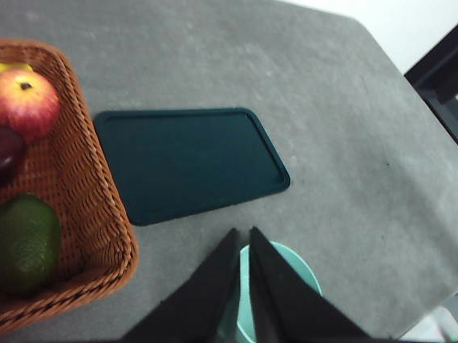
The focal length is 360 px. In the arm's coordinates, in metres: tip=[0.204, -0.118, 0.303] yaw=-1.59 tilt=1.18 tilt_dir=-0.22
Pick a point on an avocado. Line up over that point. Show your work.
Avocado: pixel (22, 240)
Going straight down, the gripper lands: below the picture
Offset right in the picture: about -0.096 m
Offset up in the picture: about 0.088 m
Picture right, in the arm's axes = (cos(yaw), sin(yaw)) = (cos(-1.59), sin(-1.59)) = (-0.019, -1.000)
Picture up, in the arm's axes = (-sin(yaw), cos(yaw)) = (1.000, -0.019)
Move = offset right * picture right + offset up * picture up = -0.096 * (-0.019, -1.000) + 0.088 * (1.000, -0.019) = (0.090, 0.094) m
New position = tip + move = (0.204, -0.118) + (0.090, 0.094) = (0.294, -0.024) m
Length of the move = sqrt(0.090^2 + 0.094^2) = 0.130 m
Lined up before moving (within 0.02 m)? 0.130 >= 0.02, so no
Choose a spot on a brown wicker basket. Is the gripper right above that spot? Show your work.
Brown wicker basket: pixel (103, 223)
Going straight down, the gripper lands: below the picture
Offset right in the picture: about -0.039 m
Offset up in the picture: about 0.126 m
Picture right, in the arm's axes = (cos(yaw), sin(yaw)) = (cos(-1.59), sin(-1.59)) = (-0.019, -1.000)
Picture up, in the arm's axes = (-sin(yaw), cos(yaw)) = (1.000, -0.019)
Move = offset right * picture right + offset up * picture up = -0.039 * (-0.019, -1.000) + 0.126 * (1.000, -0.019) = (0.127, 0.037) m
New position = tip + move = (0.204, -0.118) + (0.127, 0.037) = (0.331, -0.081) m
Length of the move = sqrt(0.127^2 + 0.037^2) = 0.132 m
Lined up (within 0.02 m)? 0.132 >= 0.02, so no
